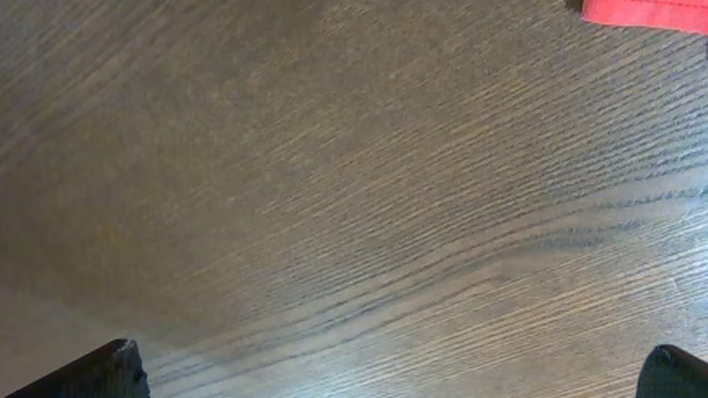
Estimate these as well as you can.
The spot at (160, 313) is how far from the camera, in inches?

approximately 12.5 inches

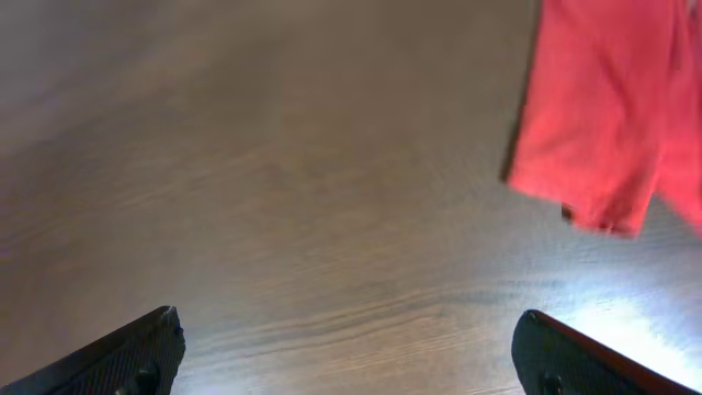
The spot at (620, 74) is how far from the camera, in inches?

approximately 10.1 inches

